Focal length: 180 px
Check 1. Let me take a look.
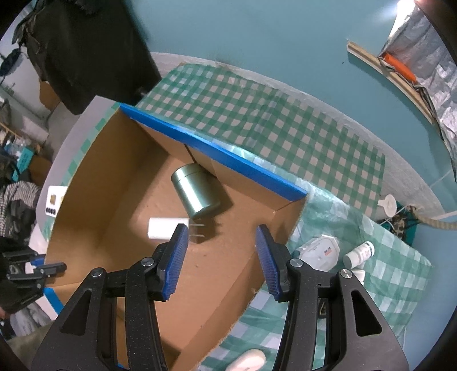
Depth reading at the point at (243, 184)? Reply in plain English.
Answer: The depth is 0.188 m.
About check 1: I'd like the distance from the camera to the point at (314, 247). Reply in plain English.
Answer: Its depth is about 0.196 m.
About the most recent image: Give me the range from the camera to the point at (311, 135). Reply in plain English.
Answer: Estimated at 0.617 m.
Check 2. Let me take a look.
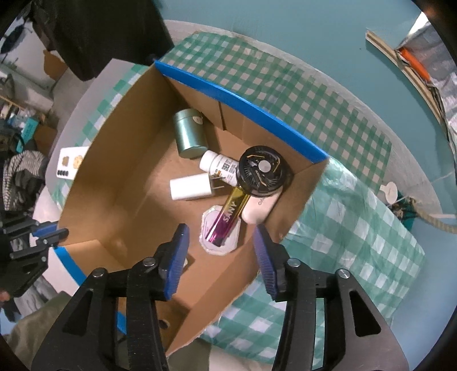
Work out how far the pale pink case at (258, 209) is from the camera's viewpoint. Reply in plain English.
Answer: It's about 0.221 m away.
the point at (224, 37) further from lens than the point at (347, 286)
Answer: yep
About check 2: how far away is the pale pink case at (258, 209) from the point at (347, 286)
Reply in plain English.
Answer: Estimated: 0.169 m.
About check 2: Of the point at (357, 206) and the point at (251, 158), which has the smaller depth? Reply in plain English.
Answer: Should be the point at (251, 158).
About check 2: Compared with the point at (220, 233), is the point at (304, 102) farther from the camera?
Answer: yep
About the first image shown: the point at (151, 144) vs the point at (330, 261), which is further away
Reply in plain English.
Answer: It's the point at (151, 144).
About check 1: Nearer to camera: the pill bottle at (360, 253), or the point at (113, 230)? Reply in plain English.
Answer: The pill bottle at (360, 253), I think.
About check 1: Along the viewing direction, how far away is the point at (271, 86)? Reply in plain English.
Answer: Approximately 0.669 m.
